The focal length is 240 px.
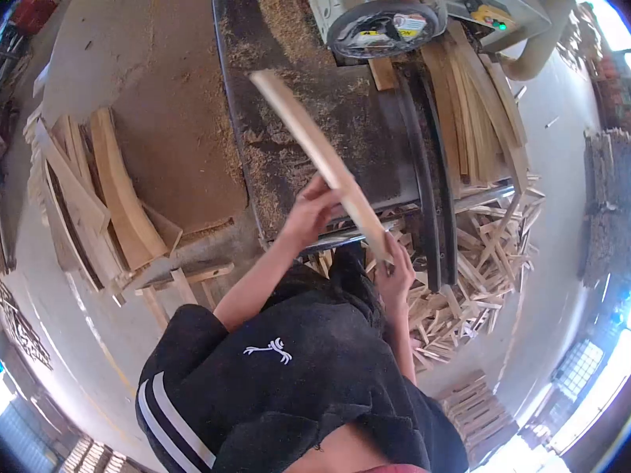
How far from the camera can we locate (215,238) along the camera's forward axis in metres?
1.334

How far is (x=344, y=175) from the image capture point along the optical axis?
451 mm

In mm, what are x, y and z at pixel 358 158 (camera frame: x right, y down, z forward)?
(100, -180, 532)

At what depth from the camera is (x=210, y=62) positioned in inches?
17.52

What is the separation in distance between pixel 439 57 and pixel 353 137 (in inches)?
14.47

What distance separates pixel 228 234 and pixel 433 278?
1.134 meters

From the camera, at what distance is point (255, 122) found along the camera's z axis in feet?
1.573

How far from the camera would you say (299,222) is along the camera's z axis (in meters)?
0.447

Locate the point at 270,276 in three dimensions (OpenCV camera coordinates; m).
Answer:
(-0.087, 0.078, 0.460)

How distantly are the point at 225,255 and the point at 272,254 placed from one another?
1.085 m

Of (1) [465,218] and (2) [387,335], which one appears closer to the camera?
(2) [387,335]

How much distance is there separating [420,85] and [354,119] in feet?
0.686

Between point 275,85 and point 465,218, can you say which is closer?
point 275,85

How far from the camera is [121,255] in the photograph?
426 millimetres

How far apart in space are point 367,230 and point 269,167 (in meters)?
0.248

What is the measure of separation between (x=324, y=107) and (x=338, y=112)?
35mm

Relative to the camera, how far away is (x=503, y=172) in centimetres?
51.2

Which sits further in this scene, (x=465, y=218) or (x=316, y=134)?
(x=465, y=218)

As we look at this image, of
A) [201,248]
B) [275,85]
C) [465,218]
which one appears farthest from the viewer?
[201,248]

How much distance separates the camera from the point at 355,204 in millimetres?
452

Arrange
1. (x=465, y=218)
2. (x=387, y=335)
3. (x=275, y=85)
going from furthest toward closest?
(x=465, y=218)
(x=387, y=335)
(x=275, y=85)

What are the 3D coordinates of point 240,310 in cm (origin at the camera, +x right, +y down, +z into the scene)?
(-14.6, 14.5, 44.5)

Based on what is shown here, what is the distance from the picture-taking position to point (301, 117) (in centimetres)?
43.9
